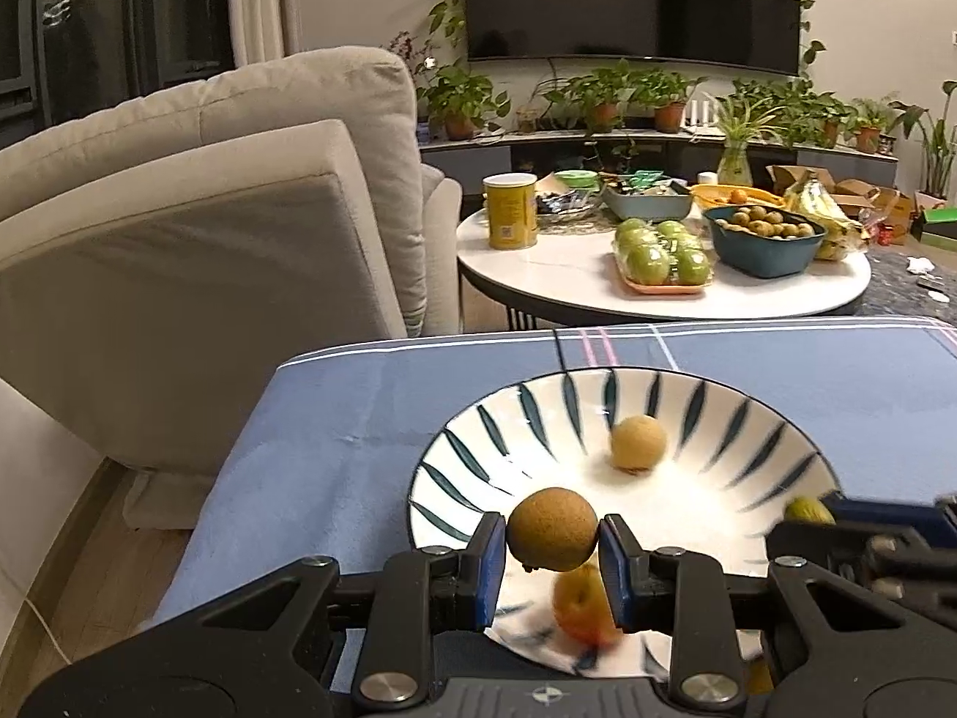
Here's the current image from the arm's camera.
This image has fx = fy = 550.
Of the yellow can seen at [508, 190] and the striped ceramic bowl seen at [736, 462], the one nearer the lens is the striped ceramic bowl.
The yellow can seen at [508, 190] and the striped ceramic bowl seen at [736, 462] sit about 71.9 cm from each other.
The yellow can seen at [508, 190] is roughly 8.0 cm across.
